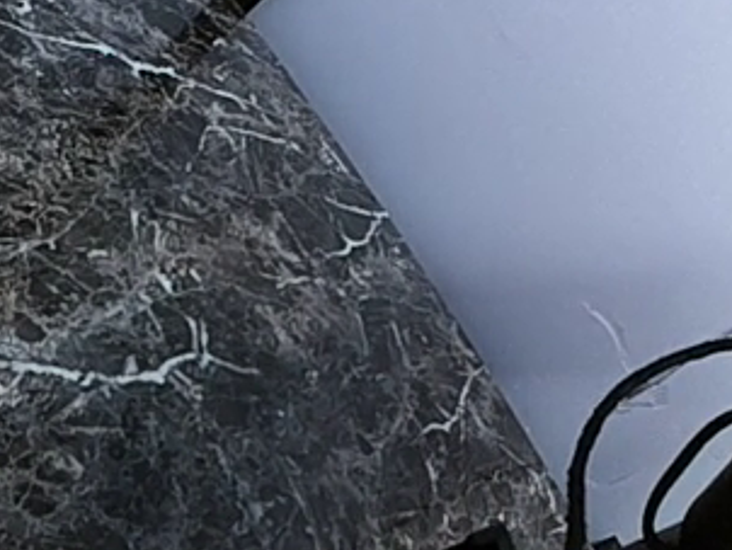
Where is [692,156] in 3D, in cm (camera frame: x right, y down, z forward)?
(31.8, -11.3, 76.5)

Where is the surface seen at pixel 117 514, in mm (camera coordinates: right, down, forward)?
(-103, 102, 330)

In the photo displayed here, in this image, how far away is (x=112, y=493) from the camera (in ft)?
1.097

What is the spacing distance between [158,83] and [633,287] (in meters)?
0.487

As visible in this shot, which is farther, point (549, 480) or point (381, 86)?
point (381, 86)

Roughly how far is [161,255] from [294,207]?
0.198m

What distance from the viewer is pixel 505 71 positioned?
83.2 cm

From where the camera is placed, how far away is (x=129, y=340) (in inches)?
15.84

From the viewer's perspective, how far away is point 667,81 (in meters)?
0.769

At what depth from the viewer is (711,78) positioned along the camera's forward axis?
0.751 metres

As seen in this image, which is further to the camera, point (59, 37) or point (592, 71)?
point (592, 71)

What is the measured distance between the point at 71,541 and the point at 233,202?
31.6cm

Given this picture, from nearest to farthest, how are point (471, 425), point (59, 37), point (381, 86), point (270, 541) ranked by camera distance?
1. point (270, 541)
2. point (59, 37)
3. point (471, 425)
4. point (381, 86)

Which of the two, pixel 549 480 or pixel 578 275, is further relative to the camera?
pixel 578 275

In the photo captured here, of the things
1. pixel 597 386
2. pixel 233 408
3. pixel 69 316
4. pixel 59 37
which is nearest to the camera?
pixel 69 316

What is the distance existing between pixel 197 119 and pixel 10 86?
0.604ft

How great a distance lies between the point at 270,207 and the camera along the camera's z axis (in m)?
0.617

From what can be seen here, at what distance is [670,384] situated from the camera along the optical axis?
80.1 cm

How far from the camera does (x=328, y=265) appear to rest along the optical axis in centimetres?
63.8

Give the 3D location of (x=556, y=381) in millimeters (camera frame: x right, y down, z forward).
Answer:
(195, 106, 829)

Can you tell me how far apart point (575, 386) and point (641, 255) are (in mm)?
145

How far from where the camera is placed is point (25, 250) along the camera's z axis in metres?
0.374

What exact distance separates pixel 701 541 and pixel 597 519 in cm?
63.1
